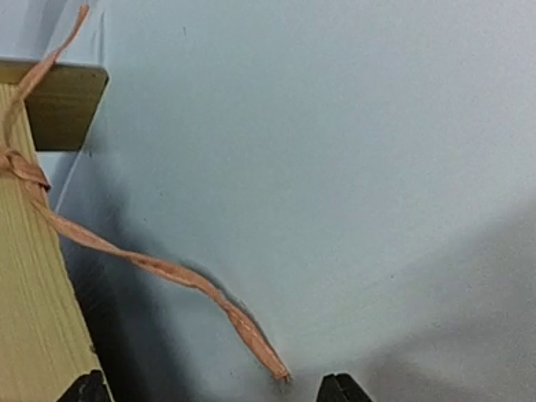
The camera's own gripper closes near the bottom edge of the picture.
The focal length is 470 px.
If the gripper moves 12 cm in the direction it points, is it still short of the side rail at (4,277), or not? No.
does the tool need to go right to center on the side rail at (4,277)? No.
